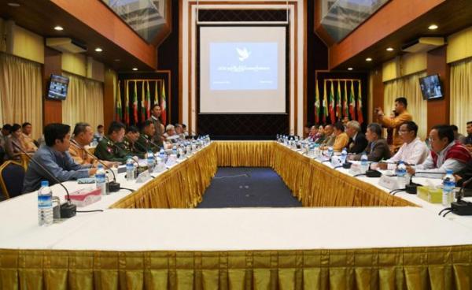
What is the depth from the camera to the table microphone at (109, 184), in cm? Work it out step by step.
Edge pixels: (70, 140), (119, 190)
Actual span parallel to the image plane ≈ 38.5 cm
Apparent span = √((119 - 70)² + (190 - 140)²) = 70 px
Focal length ≈ 420 px
Distance from the camera = focal length × actual span / apparent span = 420 × 38.5 / 70 = 231.0 cm
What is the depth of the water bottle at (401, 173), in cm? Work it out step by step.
Edge pixels: (399, 161), (404, 188)
Actual span parallel to the image plane ≈ 16.0 cm
Apparent span = √((404 - 399)² + (188 - 161)²) = 27 px
Distance from the camera = focal length × actual span / apparent span = 420 × 16.0 / 27 = 248.9 cm
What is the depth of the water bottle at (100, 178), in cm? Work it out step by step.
Edge pixels: (100, 164), (102, 194)
Actual span parallel to the image plane ≈ 15.9 cm
Apparent span = √((102 - 100)² + (194 - 164)²) = 30 px
Distance from the camera = focal length × actual span / apparent span = 420 × 15.9 / 30 = 222.6 cm
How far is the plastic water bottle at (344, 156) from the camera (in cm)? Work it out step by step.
Edge pixels: (344, 147), (342, 164)
Actual span parallel to the image plane ≈ 17.7 cm
Apparent span = √((344 - 342)² + (164 - 147)²) = 17 px
Distance from the camera = focal length × actual span / apparent span = 420 × 17.7 / 17 = 437.3 cm
